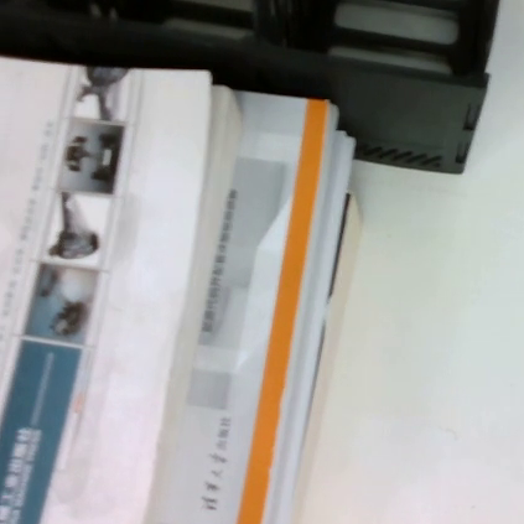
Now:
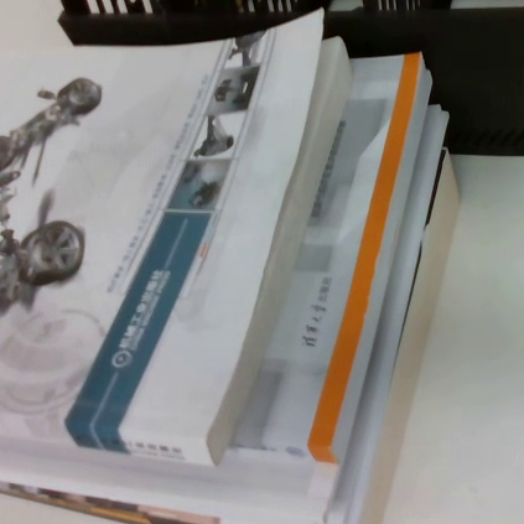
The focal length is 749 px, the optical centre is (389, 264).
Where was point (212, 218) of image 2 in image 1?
[84, 357]
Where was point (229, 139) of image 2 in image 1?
[94, 237]
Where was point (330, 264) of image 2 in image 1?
[228, 399]
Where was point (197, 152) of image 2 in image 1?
[52, 251]
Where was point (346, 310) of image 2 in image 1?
[249, 460]
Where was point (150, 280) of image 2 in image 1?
[17, 442]
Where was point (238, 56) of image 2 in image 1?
[92, 99]
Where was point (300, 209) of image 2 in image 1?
[191, 336]
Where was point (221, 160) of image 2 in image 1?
[85, 268]
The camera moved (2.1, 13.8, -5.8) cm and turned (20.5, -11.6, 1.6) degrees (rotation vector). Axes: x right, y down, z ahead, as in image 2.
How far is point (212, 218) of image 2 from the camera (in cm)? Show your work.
In image 1: (84, 357)
Lens distortion: small
Corrected for the turn = (84, 357) rotated by (-20.5, 11.6, -1.6) degrees = (233, 647)
Shift in y = 647 − 218 = 429 px
Pixels from centre = 647 − 264 = 383 px
Depth = (focal length × move down − pixels from centre × move ahead) ÷ shift = (749 × 13.8 − 383 × (-5.8)) ÷ 429 = (10336.2 − (-2221.4)) ÷ 429 = 12557.6 ÷ 429 = 29.3 cm
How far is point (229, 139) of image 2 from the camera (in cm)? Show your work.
In image 1: (94, 237)
Lens distortion: small
Corrected for the turn = (94, 237) rotated by (-20.5, 11.6, -1.6) degrees = (252, 514)
Shift in y = 514 − 139 = 375 px
Pixels from centre = 514 − 264 = 250 px
Depth = (focal length × move down − pixels from centre × move ahead) ÷ shift = (749 × 13.8 − 250 × (-5.8)) ÷ 375 = (10336.2 − (-1450)) ÷ 375 = 11786.2 ÷ 375 = 31.4 cm
